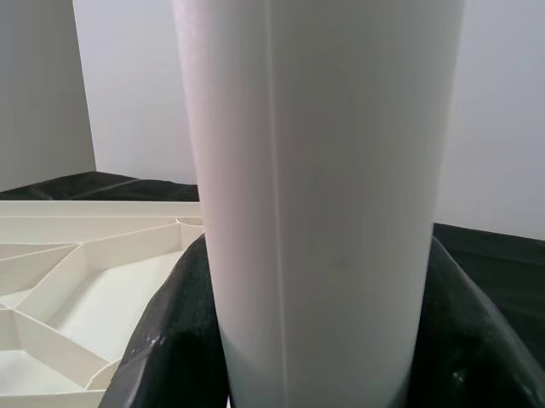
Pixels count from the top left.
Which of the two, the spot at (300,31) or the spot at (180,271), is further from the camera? My answer is the spot at (180,271).
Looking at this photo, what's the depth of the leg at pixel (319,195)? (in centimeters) Maybe 5.2cm.
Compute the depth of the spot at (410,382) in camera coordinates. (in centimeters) About 6.1cm.
